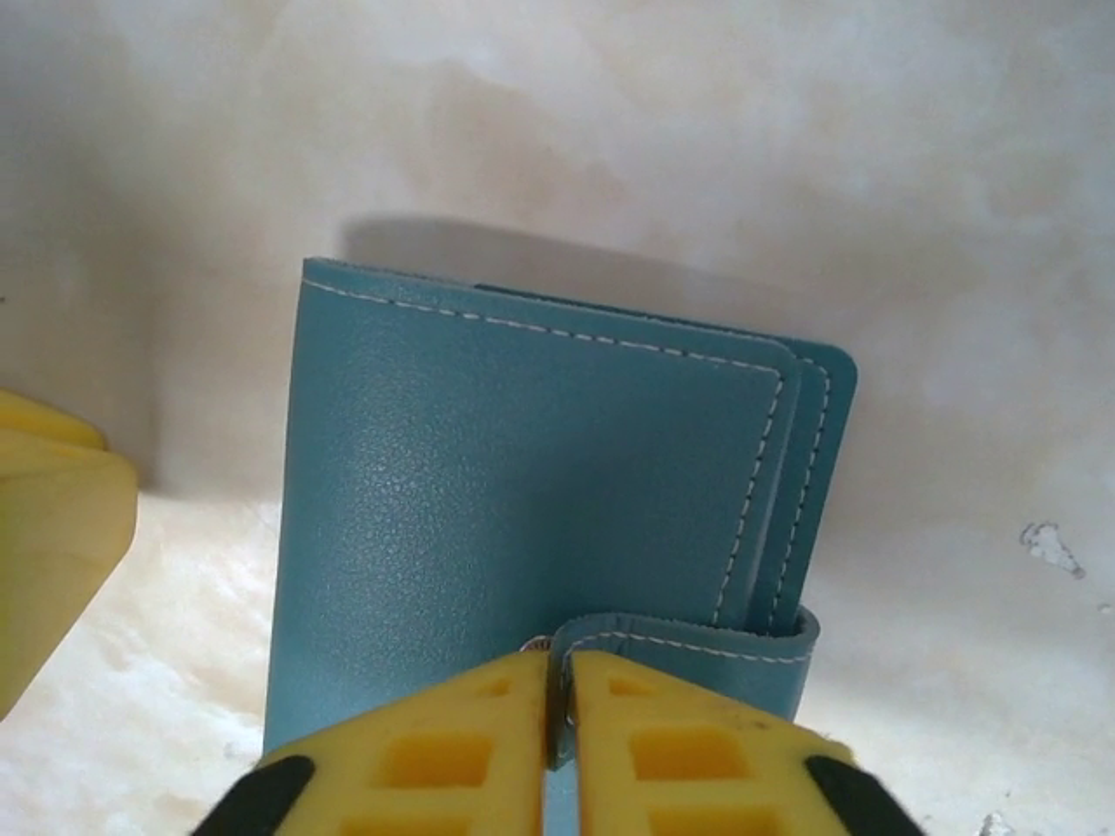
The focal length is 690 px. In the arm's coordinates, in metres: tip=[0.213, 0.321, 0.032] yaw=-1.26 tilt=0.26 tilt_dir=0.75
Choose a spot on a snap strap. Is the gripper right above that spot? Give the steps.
Snap strap: at (697, 648)
Spot straight below the gripper: (568, 651)
Gap right in the image ≈ 0.020 m
Gap up in the image ≈ 0.002 m
Image right, in the arm's axes = (cos(yaw), sin(yaw)) = (cos(-1.26), sin(-1.26)) = (0.306, -0.952)
Image up, in the arm's axes = (-sin(yaw), cos(yaw)) = (0.952, 0.306)
Move = gap right × image right + gap up × image up = 0.020 × (0.306, -0.952) + 0.002 × (0.952, 0.306) = (0.008, -0.018) m
Goal = tip + move = (0.213, 0.321) + (0.008, -0.018) = (0.221, 0.303) m
Length of the move = √(0.008² + (-0.018)²) = 0.01970 m
Lined up (within 0.02 m)? 0.01970 < 0.02, so yes
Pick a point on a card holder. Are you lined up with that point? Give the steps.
Card holder: at (523, 488)
Spot straight below the gripper: (568, 651)
Gap right in the image ≈ -0.005 m
Gap up in the image ≈ 0.026 m
Image right, in the arm's axes = (cos(yaw), sin(yaw)) = (cos(-1.26), sin(-1.26)) = (0.306, -0.952)
Image up, in the arm's axes = (-sin(yaw), cos(yaw)) = (0.952, 0.306)
Move = gap right × image right + gap up × image up = -0.005 × (0.306, -0.952) + 0.026 × (0.952, 0.306) = (0.023, 0.013) m
Goal = tip + move = (0.213, 0.321) + (0.023, 0.013) = (0.236, 0.334) m
Length of the move = √(0.023² + 0.013²) = 0.026 m
Lined up (within 0.02 m)? 0.026 ≥ 0.02, so no
